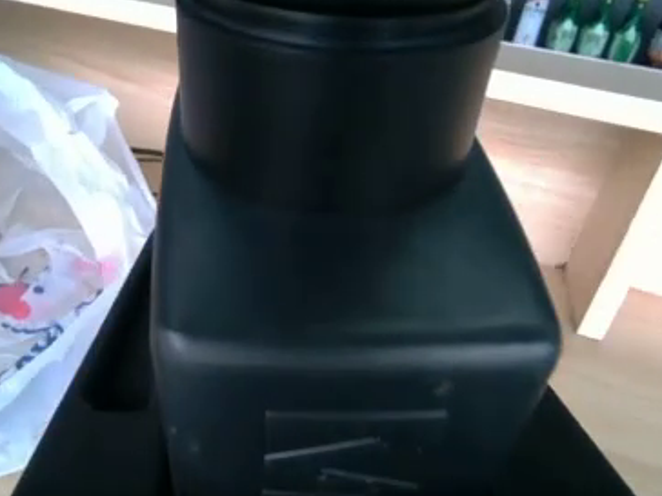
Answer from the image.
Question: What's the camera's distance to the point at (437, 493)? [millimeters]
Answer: 66

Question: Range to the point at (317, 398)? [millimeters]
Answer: 54

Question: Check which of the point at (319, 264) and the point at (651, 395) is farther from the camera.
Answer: point at (651, 395)

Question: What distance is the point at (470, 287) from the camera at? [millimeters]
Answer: 58

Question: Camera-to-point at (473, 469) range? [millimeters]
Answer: 65

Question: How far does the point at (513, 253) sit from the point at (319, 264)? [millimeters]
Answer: 20

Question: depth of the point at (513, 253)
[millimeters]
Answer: 62

